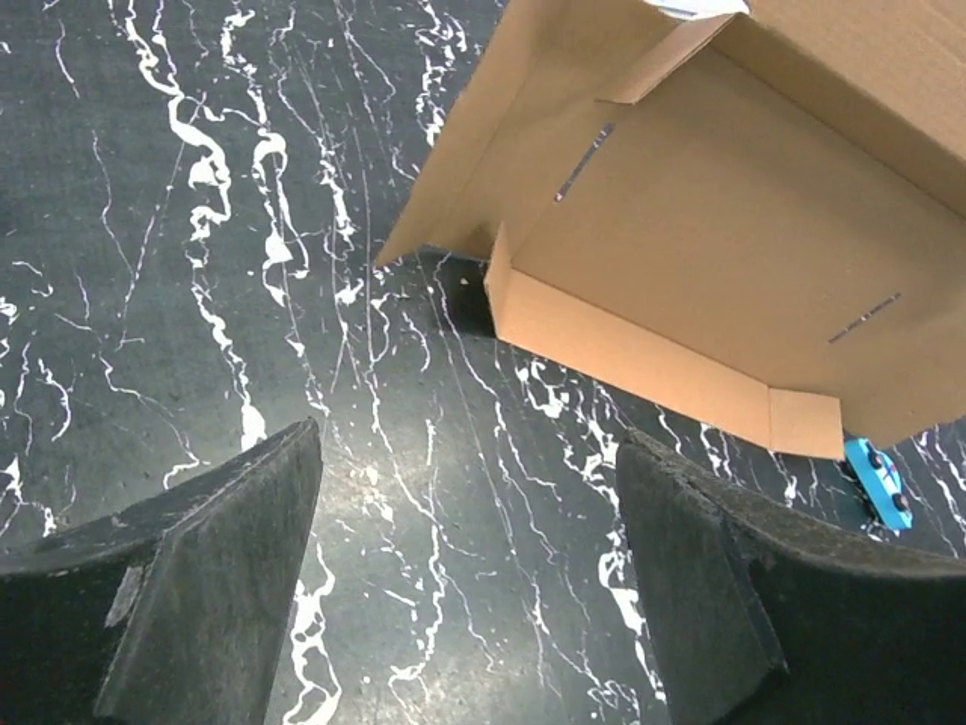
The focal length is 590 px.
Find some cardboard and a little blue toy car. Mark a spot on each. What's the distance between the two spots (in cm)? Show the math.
Cardboard: at (749, 260), depth ≈ 38.9 cm
Little blue toy car: at (867, 464), depth ≈ 50.0 cm
Offset in the image plane ≈ 21.8 cm
Depth offset = 50.0 - 38.9 = 11.1 cm
Straight-line distance = √(offset in the image plane² + depth offset²) = √(21.8² + 11.1²) = 24.5 cm
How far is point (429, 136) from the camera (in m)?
0.434
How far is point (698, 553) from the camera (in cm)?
9.2
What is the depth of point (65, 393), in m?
0.276
